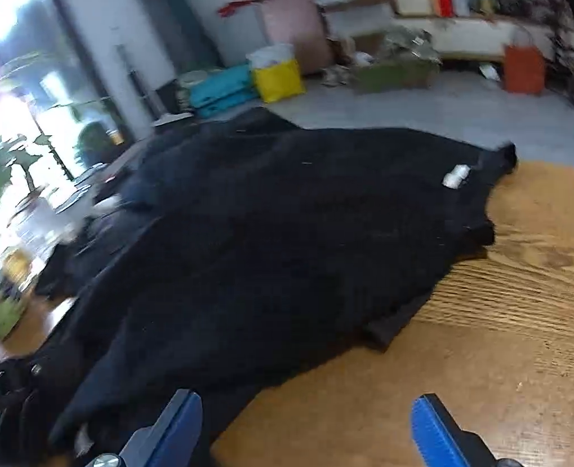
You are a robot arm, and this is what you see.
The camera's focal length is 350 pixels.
### Are the camera and pixel <453, 127> separated by more than 55 centimetres? Write 1 for yes and 0 for no.
1

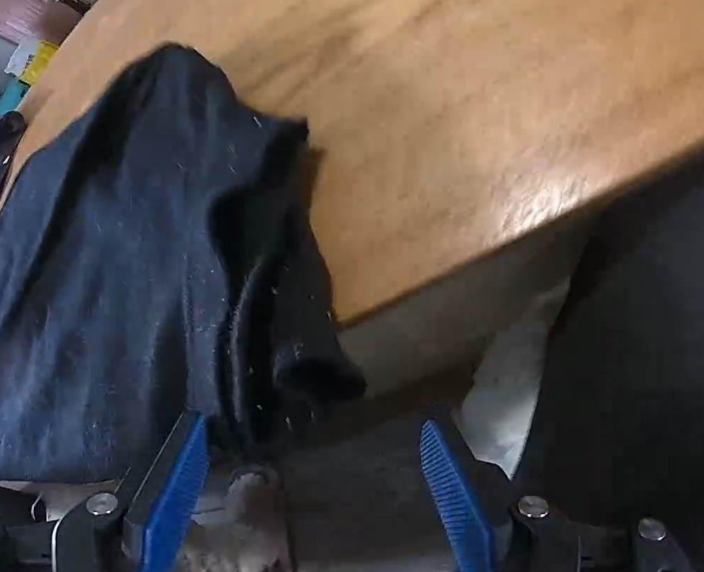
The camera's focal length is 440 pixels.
### Are the camera and pixel <13, 272> separated by more than 18 centimetres? Write 1 for yes and 0 for no.
1

